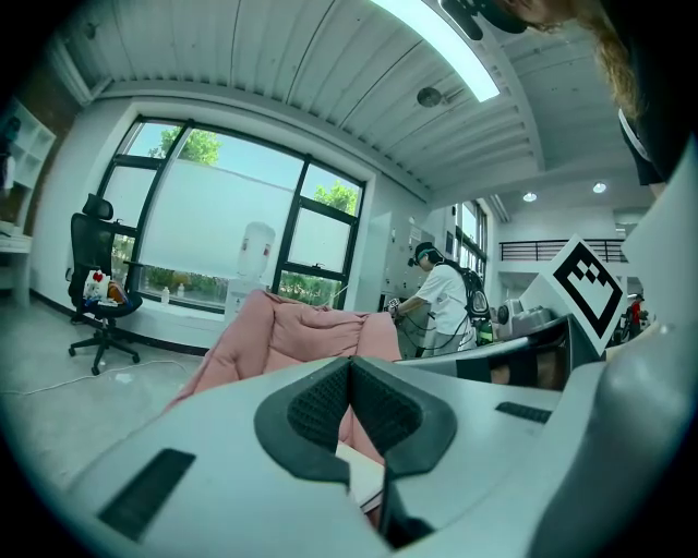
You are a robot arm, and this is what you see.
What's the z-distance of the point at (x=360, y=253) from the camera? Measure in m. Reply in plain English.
That's 2.20 meters.

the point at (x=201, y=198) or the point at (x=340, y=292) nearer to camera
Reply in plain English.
Should be the point at (x=201, y=198).

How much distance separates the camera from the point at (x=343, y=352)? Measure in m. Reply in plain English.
Looks like 0.61 meters.

